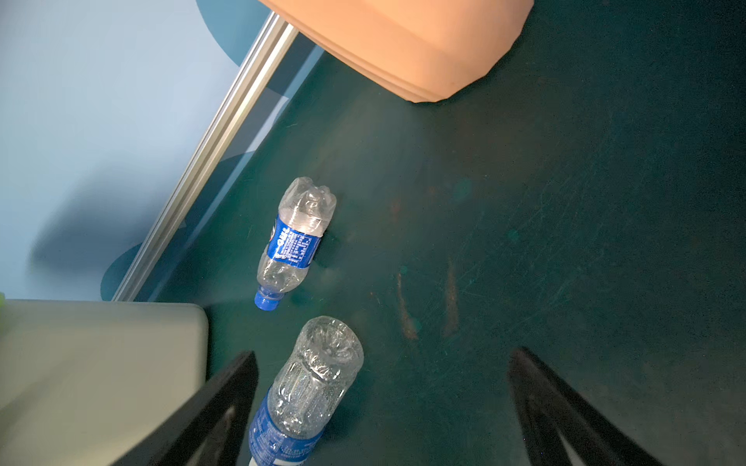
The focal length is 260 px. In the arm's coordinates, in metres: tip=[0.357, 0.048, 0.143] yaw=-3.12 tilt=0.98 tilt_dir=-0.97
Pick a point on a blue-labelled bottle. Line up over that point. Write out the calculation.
Blue-labelled bottle: pixel (309, 202)
Where the gripper would land: (484, 330)
Gap right in the picture ≈ -0.155 m
Gap up in the picture ≈ 0.114 m
Picture right, in the arm's axes = (cos(yaw), sin(yaw)) = (cos(-3.12), sin(-3.12)) = (-1.000, -0.022)
Picture up, in the arm's axes = (-sin(yaw), cos(yaw)) = (0.022, -1.000)
Move = gap right · picture right + gap up · picture up = -0.155 · (-1.000, -0.022) + 0.114 · (0.022, -1.000) = (0.158, -0.111) m
Goal = tip + move = (0.357, 0.048) + (0.158, -0.111) = (0.515, -0.063) m
Distance to move = √(0.158² + (-0.111)²) = 0.193 m
Lined up already (within 0.02 m)? 0.193 ≥ 0.02, so no
